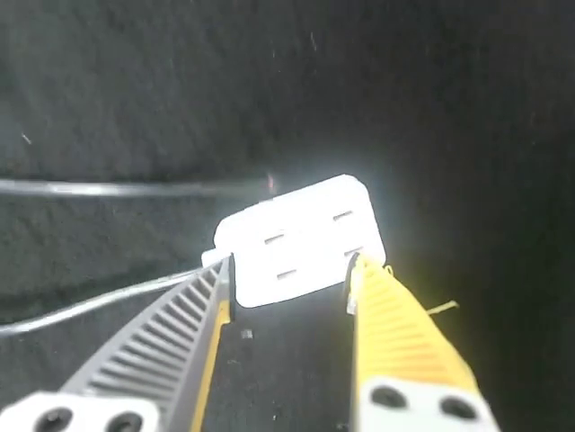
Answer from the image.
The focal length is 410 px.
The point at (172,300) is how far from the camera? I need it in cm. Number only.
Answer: 10.5
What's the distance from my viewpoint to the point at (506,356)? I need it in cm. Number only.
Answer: 15.2
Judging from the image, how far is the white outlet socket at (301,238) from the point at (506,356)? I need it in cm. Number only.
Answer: 9.2
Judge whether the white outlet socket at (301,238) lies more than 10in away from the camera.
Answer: No
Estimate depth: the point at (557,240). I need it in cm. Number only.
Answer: 14.3
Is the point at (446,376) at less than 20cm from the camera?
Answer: Yes
